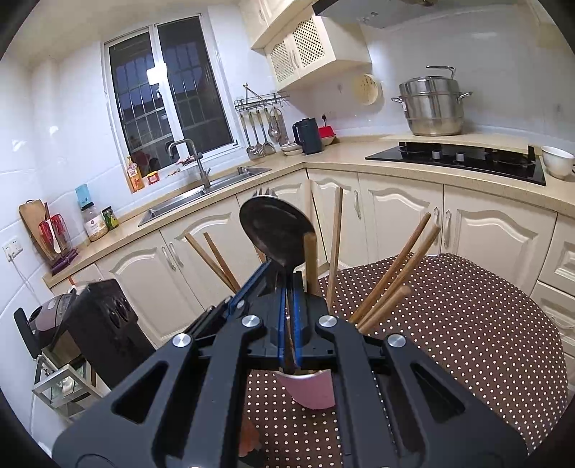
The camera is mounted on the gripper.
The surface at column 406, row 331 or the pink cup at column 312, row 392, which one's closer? the pink cup at column 312, row 392
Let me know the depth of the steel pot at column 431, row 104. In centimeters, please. 64.2 centimeters
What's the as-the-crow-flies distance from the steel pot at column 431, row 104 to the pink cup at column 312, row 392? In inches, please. 37.2 inches
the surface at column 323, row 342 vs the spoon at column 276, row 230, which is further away the spoon at column 276, row 230
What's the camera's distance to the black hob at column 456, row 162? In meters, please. 0.585 meters
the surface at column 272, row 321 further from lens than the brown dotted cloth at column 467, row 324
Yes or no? no
